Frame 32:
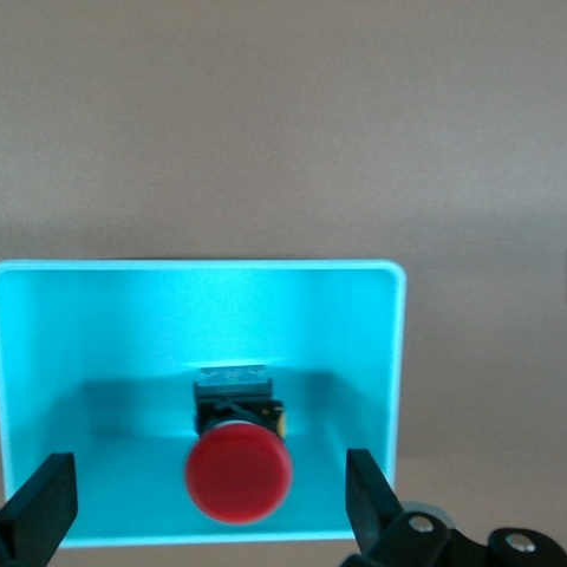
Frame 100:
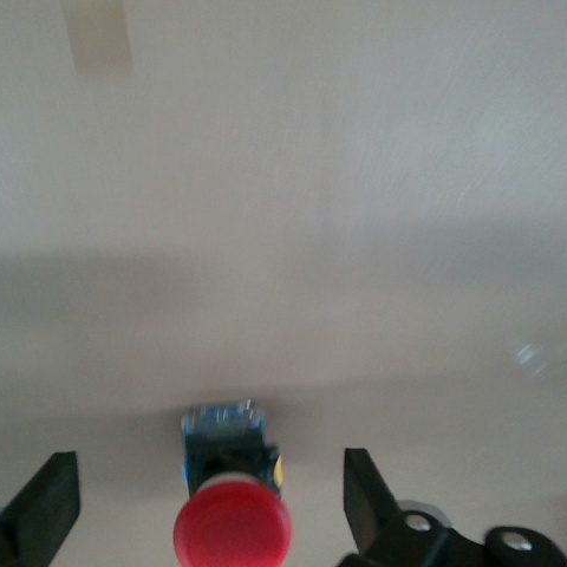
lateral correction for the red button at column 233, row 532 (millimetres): 8 to the right
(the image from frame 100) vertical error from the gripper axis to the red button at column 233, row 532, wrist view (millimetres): 13 down
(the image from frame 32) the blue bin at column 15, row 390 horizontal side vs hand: left
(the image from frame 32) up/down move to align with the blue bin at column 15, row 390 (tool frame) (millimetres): 24 up
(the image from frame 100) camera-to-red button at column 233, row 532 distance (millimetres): 144
